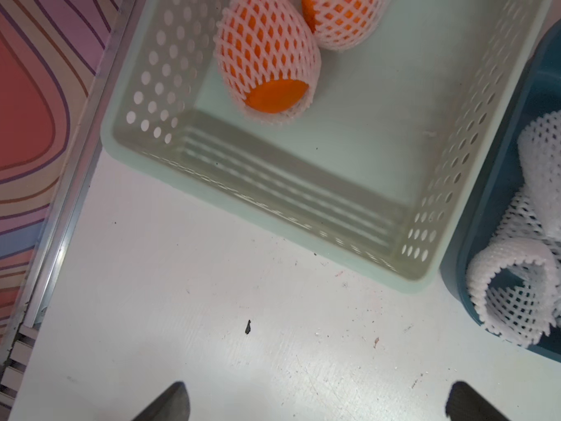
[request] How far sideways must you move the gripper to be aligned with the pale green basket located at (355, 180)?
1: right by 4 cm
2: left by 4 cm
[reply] 1: right by 4 cm
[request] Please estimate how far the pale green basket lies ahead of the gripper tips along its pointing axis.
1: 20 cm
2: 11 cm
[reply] 1: 20 cm
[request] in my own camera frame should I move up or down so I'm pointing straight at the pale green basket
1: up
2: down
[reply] 1: up
